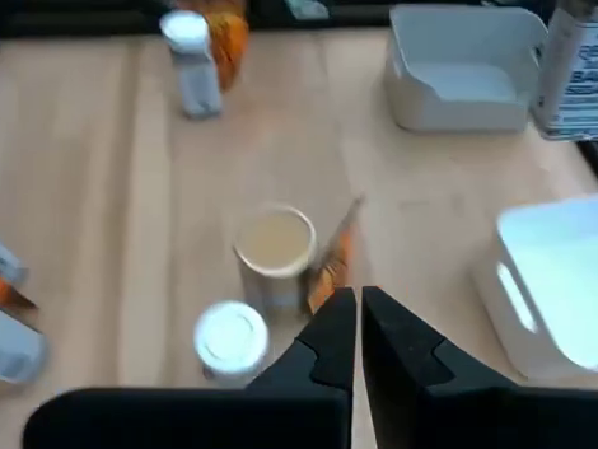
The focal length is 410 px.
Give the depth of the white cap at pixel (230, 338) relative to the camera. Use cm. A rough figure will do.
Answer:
26
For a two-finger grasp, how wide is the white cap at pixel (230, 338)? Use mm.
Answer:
46
